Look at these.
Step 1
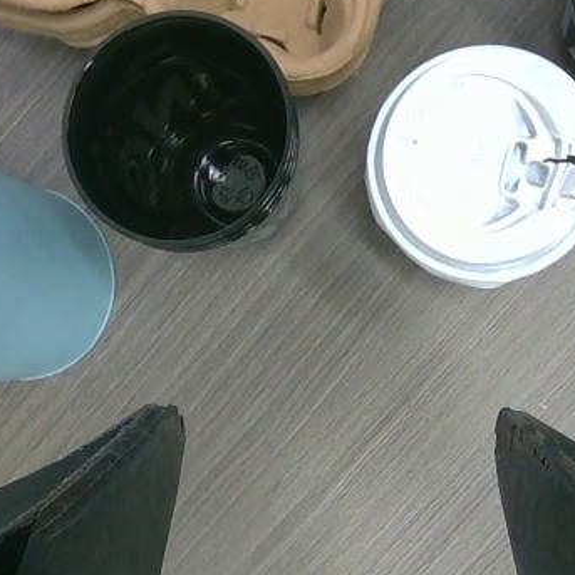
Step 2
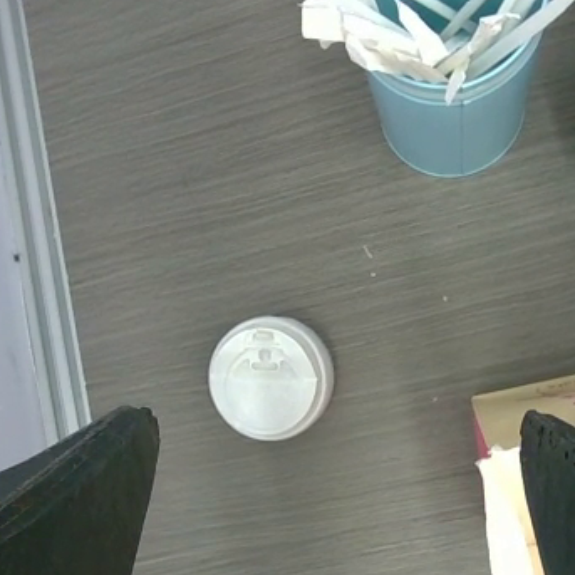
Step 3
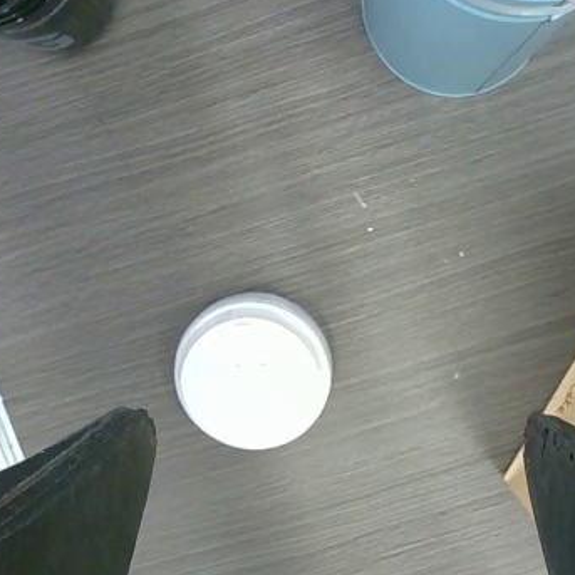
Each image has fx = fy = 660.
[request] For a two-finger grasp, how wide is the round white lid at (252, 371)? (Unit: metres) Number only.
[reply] 0.089
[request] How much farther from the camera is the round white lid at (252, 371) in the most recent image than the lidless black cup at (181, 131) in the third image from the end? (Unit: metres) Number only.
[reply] 0.052
